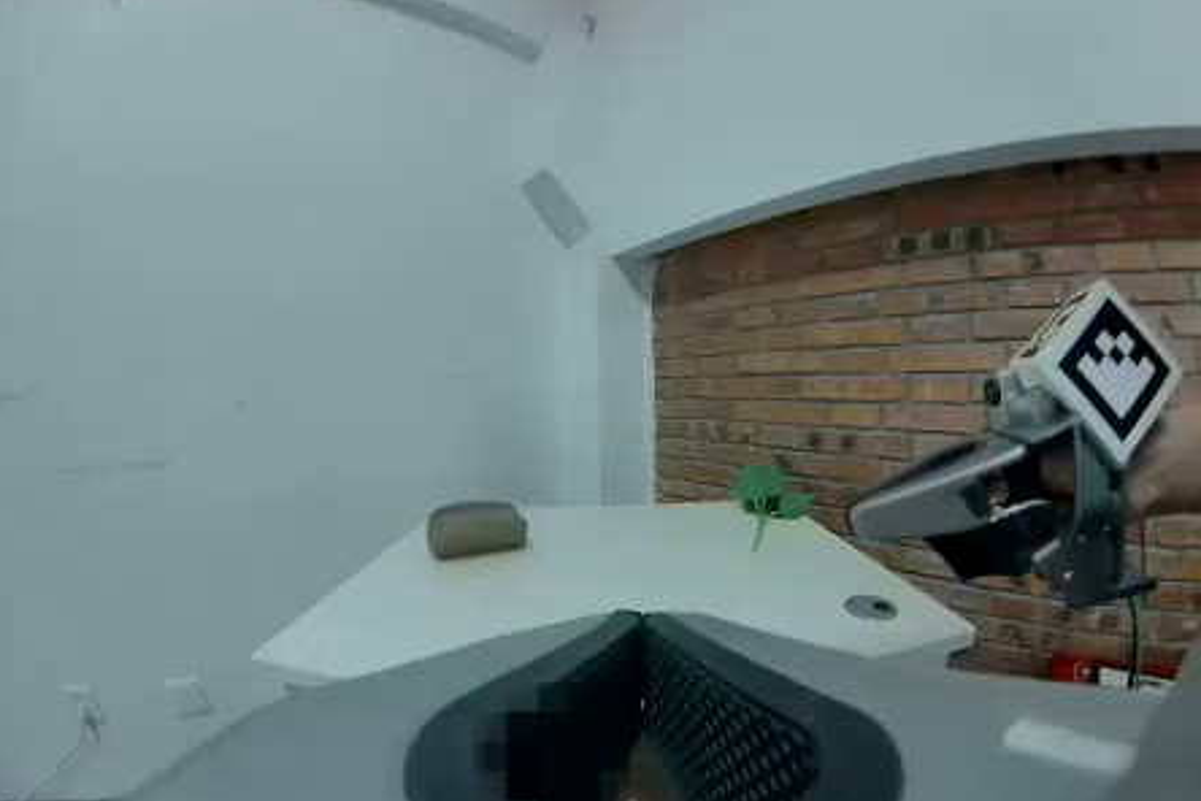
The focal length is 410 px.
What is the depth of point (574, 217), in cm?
109.6
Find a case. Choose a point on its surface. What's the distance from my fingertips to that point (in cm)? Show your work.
Where the fingertips would meet: pixel (668, 604), depth ≈ 11.0 cm
Case: pixel (474, 529), depth ≈ 62.0 cm
Ahead = object depth − fingertip depth = 62.0 − 11.0 = 51.0 cm
Right of the fingertips ≈ -27.5 cm
Down from the fingertips ≈ 12.8 cm
Total distance = √(ahead² + right² + down²) = √(51.0² + (-27.5)² + 12.8²) = 59.3 cm
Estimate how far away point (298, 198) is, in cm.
70.4
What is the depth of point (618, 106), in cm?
107.4
